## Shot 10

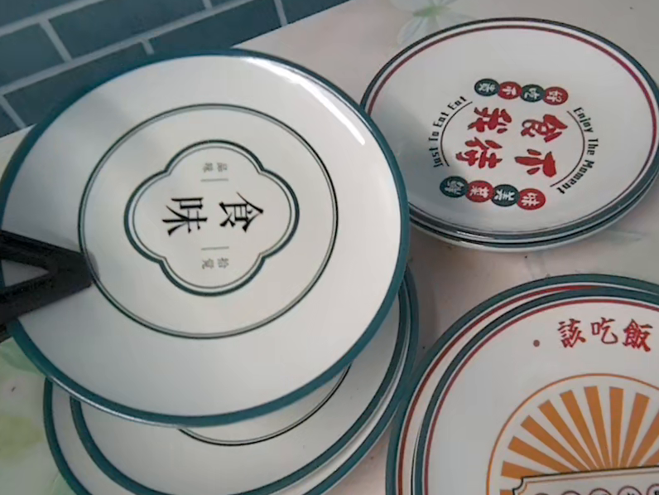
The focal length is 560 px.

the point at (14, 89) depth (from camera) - 53.9cm.
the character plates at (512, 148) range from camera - 37.1cm.
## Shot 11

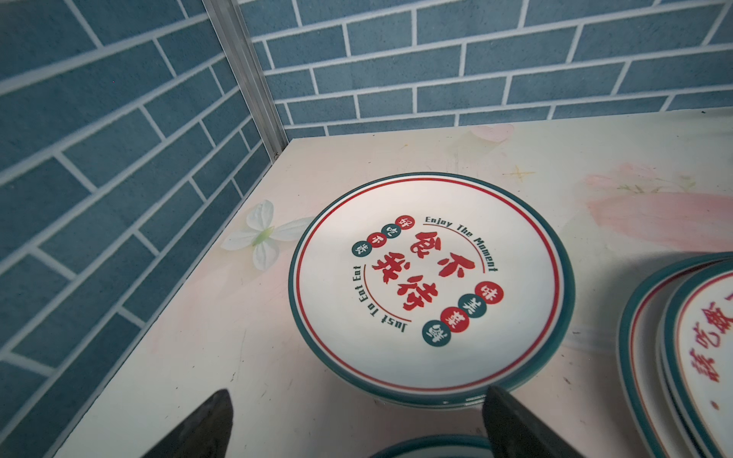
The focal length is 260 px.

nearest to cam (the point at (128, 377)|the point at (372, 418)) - The point at (372, 418).
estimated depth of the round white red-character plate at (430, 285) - 19.6cm.
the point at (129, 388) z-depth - 20.2cm.
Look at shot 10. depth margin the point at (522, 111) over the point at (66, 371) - 15.6cm.
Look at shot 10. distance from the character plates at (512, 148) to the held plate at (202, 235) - 21.6cm.
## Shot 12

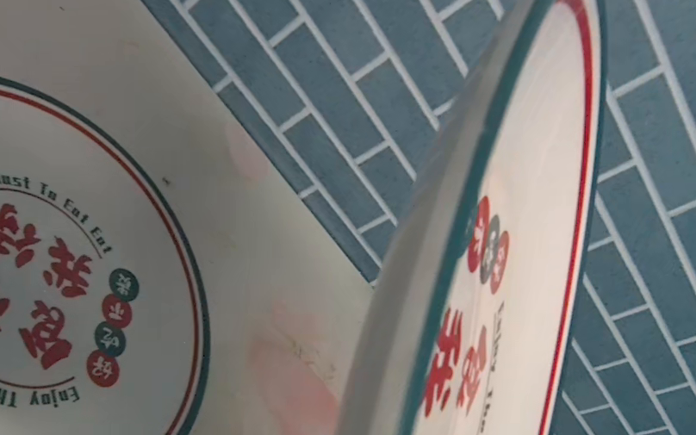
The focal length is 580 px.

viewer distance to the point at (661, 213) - 53.7cm.
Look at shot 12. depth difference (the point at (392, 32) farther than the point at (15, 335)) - 22.8cm.
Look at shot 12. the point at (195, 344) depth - 33.3cm.
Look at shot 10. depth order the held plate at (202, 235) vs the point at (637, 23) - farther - The point at (637, 23).
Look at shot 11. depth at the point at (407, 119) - 41.1cm.
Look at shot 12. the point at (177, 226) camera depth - 35.5cm.
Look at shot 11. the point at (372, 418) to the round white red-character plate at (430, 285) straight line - 9.3cm.
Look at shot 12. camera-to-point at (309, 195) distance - 57.2cm.
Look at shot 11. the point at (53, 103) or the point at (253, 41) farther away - The point at (253, 41).
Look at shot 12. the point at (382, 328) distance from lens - 7.1cm.
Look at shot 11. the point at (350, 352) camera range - 17.1cm.
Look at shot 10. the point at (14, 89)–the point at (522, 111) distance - 42.6cm.
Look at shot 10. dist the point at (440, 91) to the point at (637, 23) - 18.5cm.
